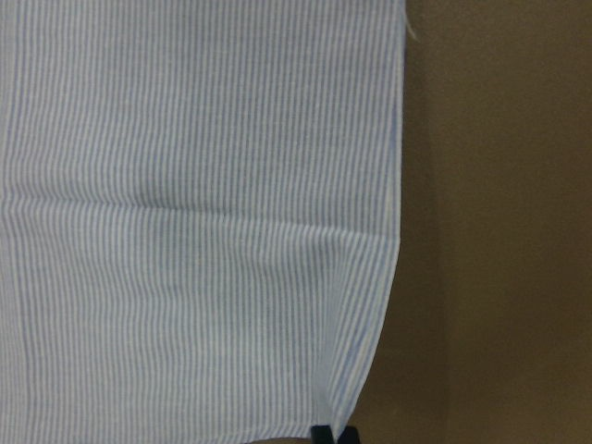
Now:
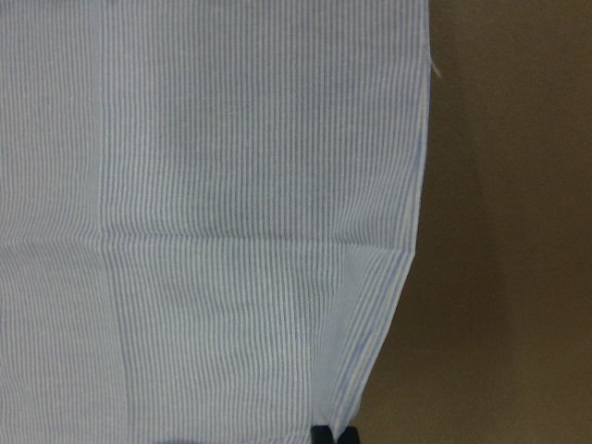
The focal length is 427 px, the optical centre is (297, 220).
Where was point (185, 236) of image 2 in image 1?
[104, 203]
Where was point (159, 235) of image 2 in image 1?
[75, 200]
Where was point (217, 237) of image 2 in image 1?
[143, 206]
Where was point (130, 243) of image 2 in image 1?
[40, 208]
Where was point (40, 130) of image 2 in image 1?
out of view
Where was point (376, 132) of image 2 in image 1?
[337, 95]
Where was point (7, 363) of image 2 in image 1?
out of view
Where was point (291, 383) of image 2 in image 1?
[221, 382]
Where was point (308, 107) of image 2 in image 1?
[260, 61]
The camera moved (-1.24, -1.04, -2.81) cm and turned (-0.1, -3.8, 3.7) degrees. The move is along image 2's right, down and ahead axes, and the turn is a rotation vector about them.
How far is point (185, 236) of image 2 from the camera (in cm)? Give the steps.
Match in image 1: (104, 203)
Lens distortion: small
Without the rotation = (104, 203) rotated by (0.1, 3.8, -3.7) degrees = (136, 214)
Disparity in x = 136 - 185 = -49 px
Pixels from centre = 136 - 297 = -161 px
Depth = (focal length * move right - pixels from centre * move ahead) / disparity = (427 * (-1.24) - (-161) * (-2.81)) / (-49) = (-529.48 - 452.41) / (-49) = -981.89 / (-49) = 20.0 cm
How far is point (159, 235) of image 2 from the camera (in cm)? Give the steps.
Match in image 1: (75, 200)
Lens distortion: small
Without the rotation = (75, 200) rotated by (0.1, 3.8, -3.7) degrees = (109, 213)
Disparity in x = 109 - 159 = -50 px
Pixels from centre = 109 - 297 = -188 px
Depth = (focal length * move right - pixels from centre * move ahead) / disparity = (427 * (-1.24) - (-188) * (-2.81)) / (-50) = (-529.48 - 528.28) / (-50) = -1057.76 / (-50) = 21.2 cm
